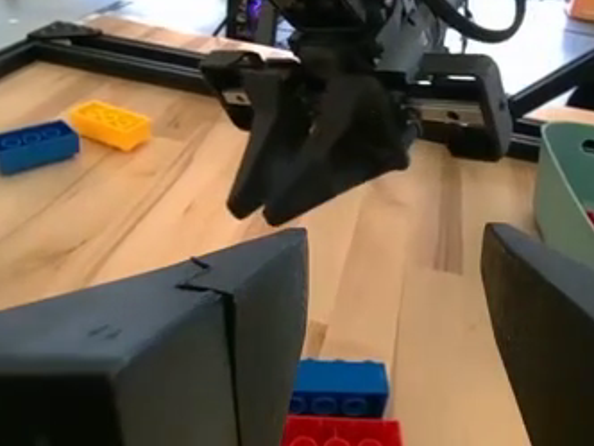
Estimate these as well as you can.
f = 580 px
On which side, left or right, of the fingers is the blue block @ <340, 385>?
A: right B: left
B

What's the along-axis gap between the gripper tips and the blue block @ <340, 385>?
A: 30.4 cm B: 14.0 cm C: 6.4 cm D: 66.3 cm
B

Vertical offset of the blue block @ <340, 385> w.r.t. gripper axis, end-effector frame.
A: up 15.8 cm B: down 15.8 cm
B

